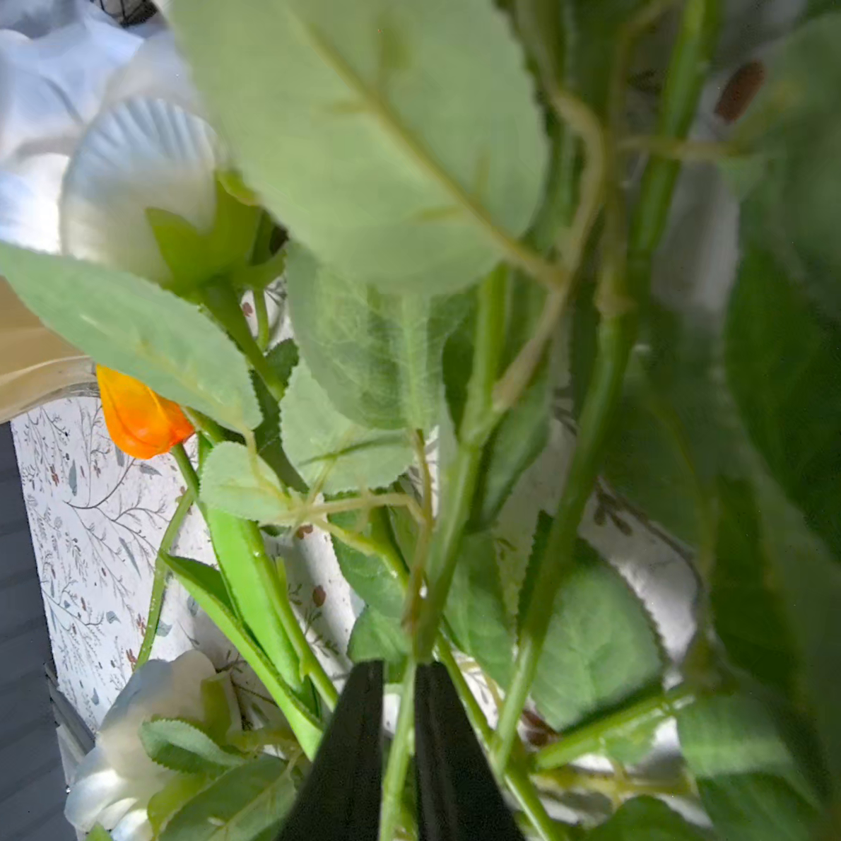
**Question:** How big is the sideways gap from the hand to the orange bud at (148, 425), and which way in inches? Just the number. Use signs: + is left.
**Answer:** 3.7

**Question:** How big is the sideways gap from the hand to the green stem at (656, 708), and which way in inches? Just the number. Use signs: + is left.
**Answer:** -2.1

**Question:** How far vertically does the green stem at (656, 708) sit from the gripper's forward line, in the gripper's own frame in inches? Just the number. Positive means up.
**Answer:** -0.3

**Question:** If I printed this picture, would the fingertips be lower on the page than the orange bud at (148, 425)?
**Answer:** yes

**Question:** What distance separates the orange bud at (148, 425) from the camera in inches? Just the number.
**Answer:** 6.8

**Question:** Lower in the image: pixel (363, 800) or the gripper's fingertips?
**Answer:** pixel (363, 800)

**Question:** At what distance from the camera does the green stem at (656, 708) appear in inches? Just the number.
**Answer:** 3.9

